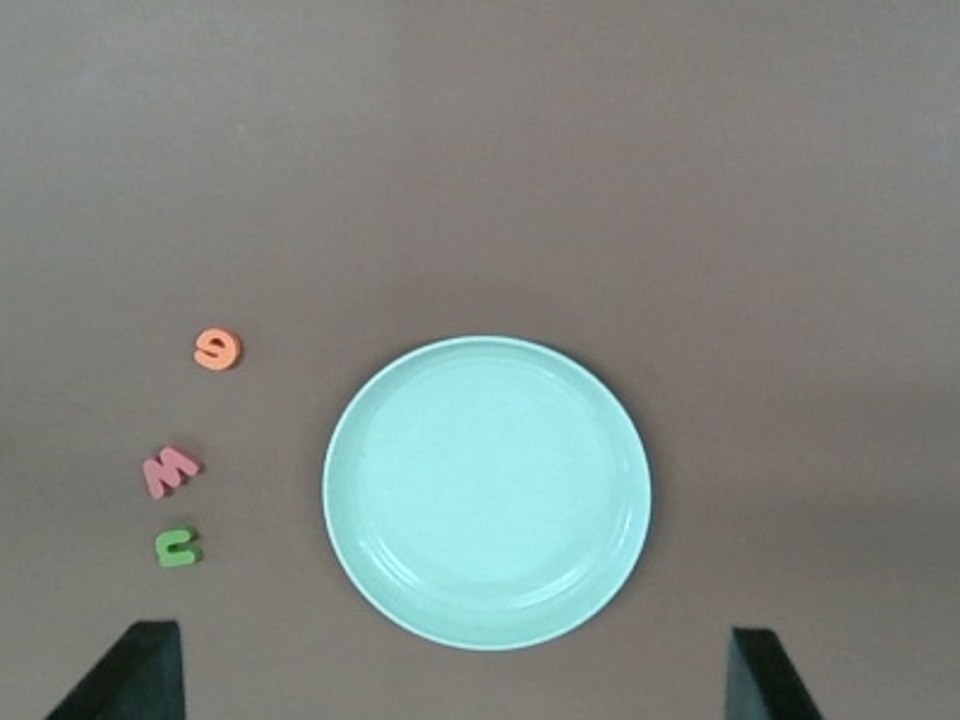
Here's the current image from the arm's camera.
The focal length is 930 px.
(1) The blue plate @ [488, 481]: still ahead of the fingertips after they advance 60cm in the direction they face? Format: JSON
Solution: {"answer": false}
